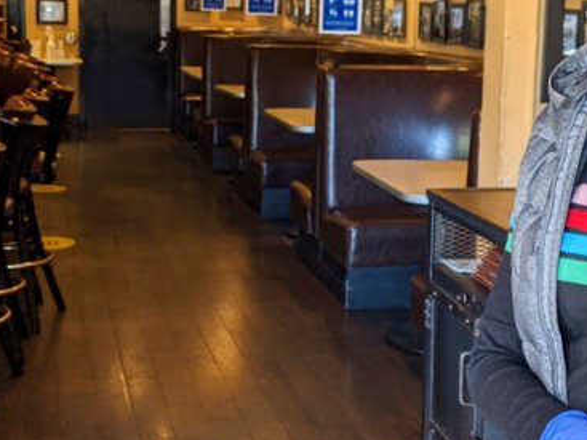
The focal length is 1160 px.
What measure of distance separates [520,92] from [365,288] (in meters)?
2.34

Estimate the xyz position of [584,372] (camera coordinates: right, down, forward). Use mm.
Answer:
(376, 196, 1500)

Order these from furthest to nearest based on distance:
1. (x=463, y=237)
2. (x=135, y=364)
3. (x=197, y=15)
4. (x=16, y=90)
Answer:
(x=197, y=15) > (x=16, y=90) > (x=135, y=364) > (x=463, y=237)

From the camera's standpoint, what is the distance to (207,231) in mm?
7815

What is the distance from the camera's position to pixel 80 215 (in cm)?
829

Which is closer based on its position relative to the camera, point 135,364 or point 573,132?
point 573,132

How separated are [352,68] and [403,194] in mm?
1770

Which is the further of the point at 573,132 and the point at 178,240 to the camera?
the point at 178,240

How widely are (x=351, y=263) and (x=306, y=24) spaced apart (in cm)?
707

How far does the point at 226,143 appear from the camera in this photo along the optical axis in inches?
408

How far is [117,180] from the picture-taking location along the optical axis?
994 cm

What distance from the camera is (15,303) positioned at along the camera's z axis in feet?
17.7

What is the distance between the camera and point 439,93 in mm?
6323

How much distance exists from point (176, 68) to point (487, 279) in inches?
438

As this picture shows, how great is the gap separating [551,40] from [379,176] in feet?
3.75

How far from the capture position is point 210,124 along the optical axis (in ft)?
34.6

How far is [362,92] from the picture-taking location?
621 cm

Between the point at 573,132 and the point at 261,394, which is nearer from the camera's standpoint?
the point at 573,132

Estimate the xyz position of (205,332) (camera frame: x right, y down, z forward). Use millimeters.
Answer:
(-415, 527, 5495)

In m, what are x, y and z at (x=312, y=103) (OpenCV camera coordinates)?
(0.14, -0.87, 8.56)

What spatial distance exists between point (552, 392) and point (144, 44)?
12.8 meters

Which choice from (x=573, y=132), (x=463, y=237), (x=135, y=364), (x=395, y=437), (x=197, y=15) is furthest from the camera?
(x=197, y=15)

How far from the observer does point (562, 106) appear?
1606mm
